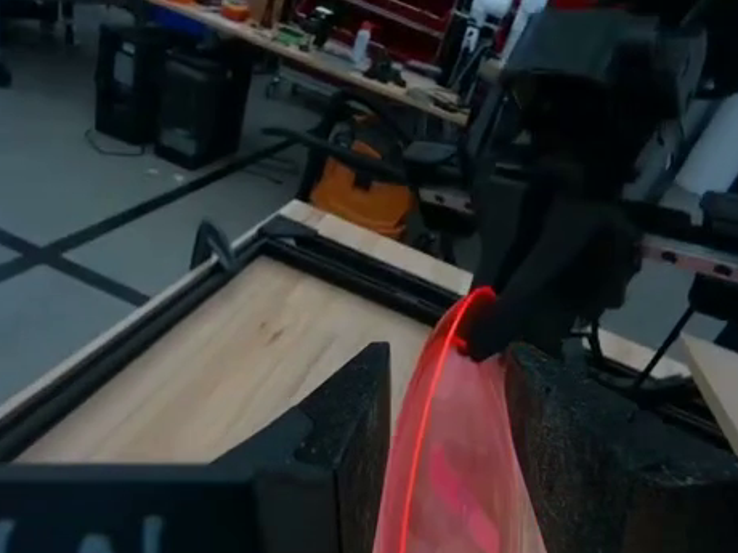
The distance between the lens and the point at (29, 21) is 386.6 centimetres.
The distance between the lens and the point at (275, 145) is 358.2 centimetres.
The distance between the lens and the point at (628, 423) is 6.7 centimetres.
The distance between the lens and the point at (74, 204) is 229.8 centimetres.
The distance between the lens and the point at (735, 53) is 21.7 centimetres.
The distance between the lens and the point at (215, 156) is 305.8 centimetres.
